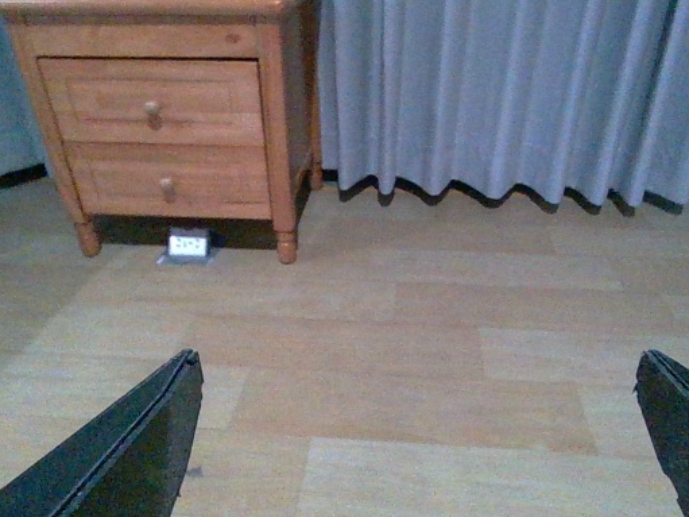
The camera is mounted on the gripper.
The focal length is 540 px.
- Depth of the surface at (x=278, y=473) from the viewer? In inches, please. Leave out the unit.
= 27.8
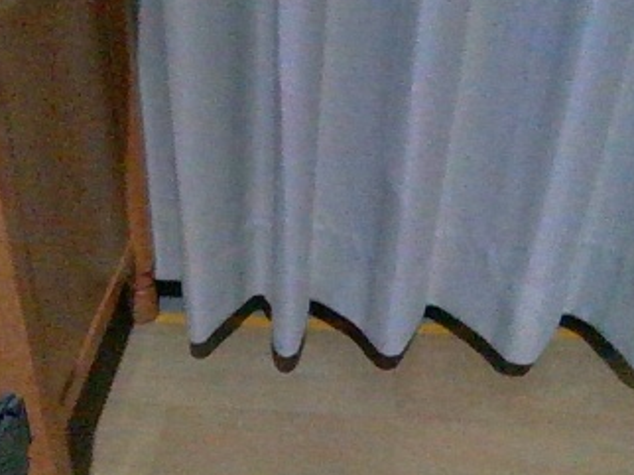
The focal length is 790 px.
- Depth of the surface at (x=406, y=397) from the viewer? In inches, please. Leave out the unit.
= 35.6
